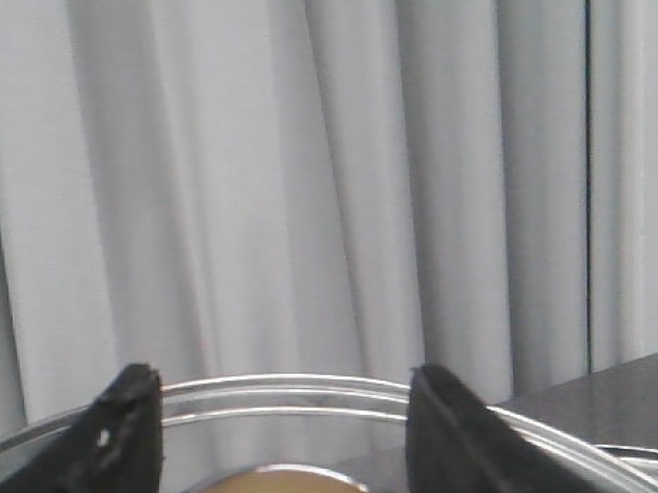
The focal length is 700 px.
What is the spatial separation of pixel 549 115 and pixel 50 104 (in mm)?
515

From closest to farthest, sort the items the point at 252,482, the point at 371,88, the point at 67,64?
the point at 252,482 < the point at 67,64 < the point at 371,88

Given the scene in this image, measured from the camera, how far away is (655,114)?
2.762ft

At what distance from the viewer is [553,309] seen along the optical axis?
0.831 m

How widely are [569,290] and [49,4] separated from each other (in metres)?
0.621

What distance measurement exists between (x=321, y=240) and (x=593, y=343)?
0.403m

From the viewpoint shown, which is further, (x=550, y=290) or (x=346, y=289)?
(x=550, y=290)

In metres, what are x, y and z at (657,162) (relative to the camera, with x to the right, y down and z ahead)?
(0.383, -0.098, 0.855)

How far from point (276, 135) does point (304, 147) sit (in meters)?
0.034

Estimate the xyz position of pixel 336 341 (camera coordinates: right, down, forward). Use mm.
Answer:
(7, 94, 689)

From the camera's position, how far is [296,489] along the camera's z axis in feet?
0.342

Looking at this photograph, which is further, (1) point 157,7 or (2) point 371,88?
(2) point 371,88

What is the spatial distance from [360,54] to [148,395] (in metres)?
0.600

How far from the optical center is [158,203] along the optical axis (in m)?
0.619

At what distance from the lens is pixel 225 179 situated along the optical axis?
0.620 m

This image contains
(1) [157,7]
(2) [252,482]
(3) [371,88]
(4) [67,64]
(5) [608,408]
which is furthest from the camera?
(5) [608,408]

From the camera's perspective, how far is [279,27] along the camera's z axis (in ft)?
1.959

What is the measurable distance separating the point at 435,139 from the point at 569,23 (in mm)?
186

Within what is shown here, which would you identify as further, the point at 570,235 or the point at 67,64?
the point at 570,235

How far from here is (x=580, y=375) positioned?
0.863 meters

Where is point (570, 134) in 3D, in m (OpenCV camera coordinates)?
(0.262, -0.122, 0.788)

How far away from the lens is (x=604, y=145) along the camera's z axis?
2.674 feet

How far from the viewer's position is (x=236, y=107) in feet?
1.984
